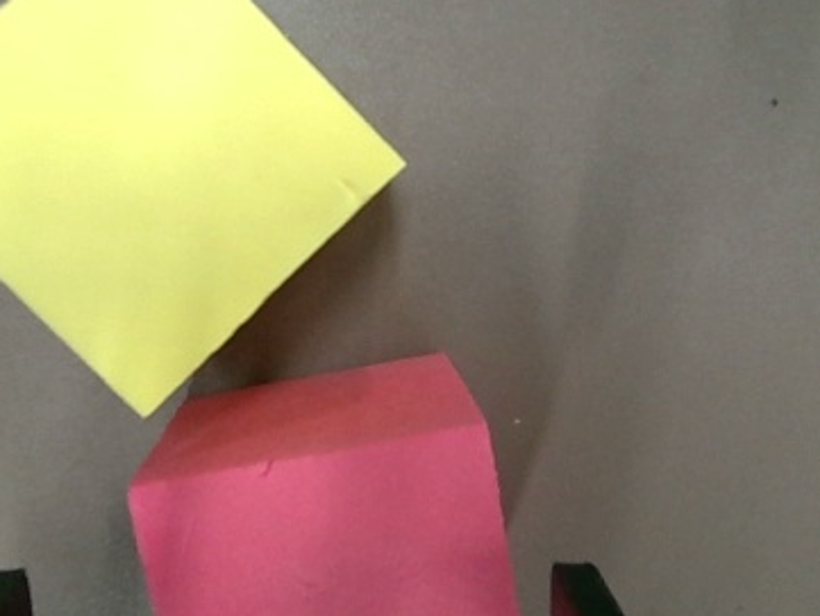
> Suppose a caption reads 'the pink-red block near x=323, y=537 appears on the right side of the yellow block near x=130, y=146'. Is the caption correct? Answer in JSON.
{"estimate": "yes"}
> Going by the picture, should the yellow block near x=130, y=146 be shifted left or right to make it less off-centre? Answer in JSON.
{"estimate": "right"}
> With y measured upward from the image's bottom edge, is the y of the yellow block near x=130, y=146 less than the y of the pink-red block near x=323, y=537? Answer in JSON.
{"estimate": "no"}
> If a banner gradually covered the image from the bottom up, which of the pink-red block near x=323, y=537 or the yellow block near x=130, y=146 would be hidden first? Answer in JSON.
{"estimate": "the pink-red block"}
